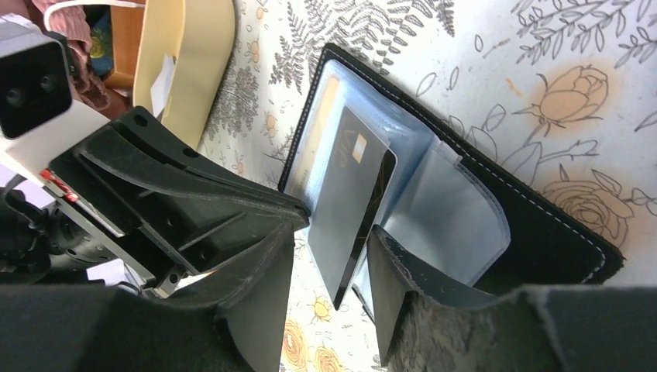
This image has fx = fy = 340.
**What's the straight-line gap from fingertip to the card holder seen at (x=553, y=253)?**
about 8.4 cm

